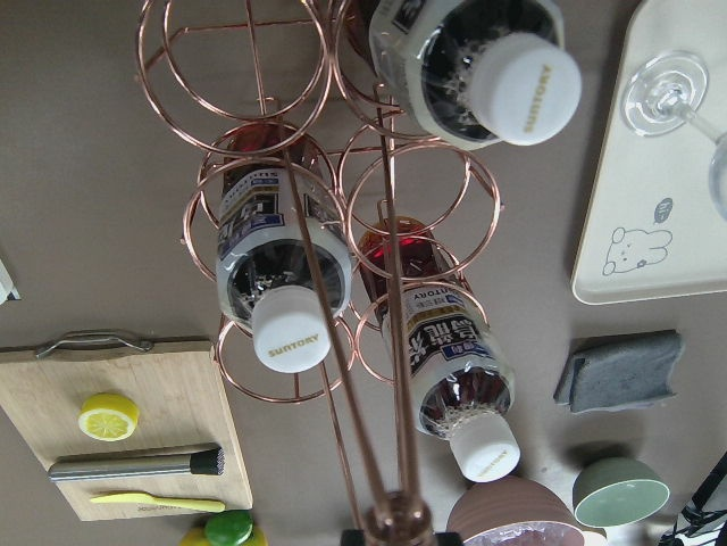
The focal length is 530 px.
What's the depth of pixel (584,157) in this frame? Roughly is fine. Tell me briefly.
The z-distance from the camera to pixel (584,157) is 18 in.
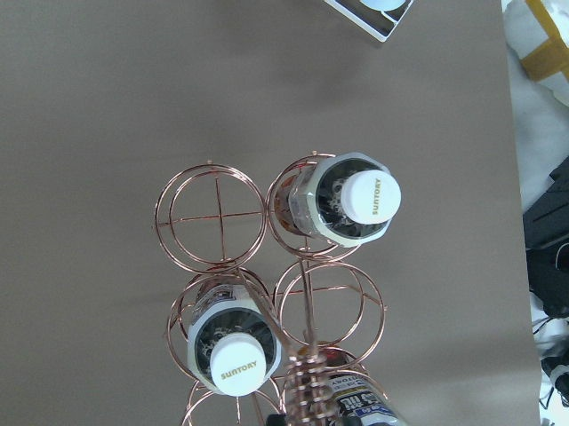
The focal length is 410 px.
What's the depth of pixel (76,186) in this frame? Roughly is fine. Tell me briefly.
The z-distance from the camera to pixel (76,186) is 21 in.
